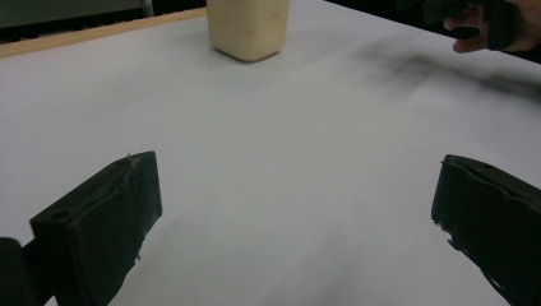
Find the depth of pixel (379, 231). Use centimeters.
18.0
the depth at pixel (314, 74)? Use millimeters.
343
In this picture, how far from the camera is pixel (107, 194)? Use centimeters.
6.7
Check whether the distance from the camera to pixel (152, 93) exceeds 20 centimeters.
yes
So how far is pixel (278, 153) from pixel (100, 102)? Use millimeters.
173
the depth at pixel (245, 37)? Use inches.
12.7
